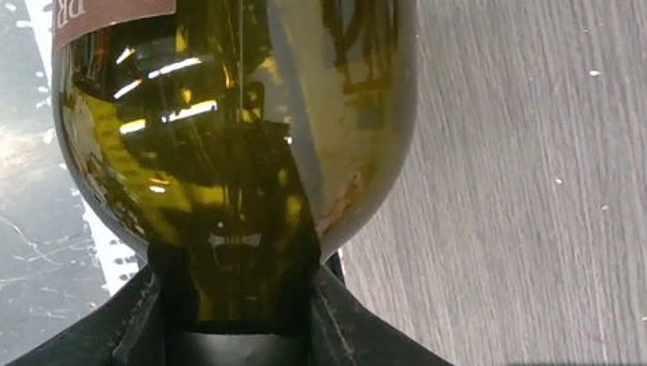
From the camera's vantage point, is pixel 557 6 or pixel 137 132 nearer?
pixel 137 132

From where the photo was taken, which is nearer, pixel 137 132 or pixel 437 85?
pixel 137 132

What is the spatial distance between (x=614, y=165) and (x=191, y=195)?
236 millimetres

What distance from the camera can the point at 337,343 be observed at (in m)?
0.092

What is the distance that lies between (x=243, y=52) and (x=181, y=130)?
17 millimetres

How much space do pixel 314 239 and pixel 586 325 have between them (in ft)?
0.763

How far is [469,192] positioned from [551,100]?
0.054m

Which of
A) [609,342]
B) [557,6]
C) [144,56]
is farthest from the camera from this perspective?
[609,342]

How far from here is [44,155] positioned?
315 millimetres

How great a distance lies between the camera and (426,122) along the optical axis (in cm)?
28.9

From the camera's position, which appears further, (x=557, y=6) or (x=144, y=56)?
(x=557, y=6)

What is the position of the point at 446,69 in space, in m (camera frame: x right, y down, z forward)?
(0.055, -0.052, 0.283)

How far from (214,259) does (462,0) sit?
21.2 cm

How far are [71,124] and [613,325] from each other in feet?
0.898

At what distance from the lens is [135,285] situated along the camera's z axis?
116 millimetres

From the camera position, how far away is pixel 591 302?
29.5 centimetres

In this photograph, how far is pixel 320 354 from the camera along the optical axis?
10.5cm

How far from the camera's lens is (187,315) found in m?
0.109

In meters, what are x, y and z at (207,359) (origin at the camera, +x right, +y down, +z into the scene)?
(-0.021, 0.032, 0.106)

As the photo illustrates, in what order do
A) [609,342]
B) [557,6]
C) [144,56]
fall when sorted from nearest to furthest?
[144,56]
[557,6]
[609,342]

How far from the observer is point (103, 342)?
0.086 meters

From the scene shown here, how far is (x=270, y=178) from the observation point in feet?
0.332

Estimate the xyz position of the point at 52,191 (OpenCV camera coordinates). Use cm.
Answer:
(-15.3, 0.5, 31.9)
